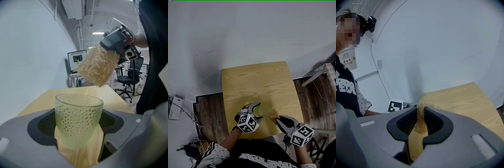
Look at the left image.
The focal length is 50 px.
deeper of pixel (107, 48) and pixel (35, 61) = pixel (35, 61)
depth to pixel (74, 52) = 37.3 inches
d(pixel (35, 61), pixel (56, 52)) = 19.2 inches
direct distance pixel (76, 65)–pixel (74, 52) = 11.3 inches
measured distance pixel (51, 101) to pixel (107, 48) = 15.1 inches
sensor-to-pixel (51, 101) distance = 10.9 inches
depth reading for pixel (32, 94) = 10.6 inches
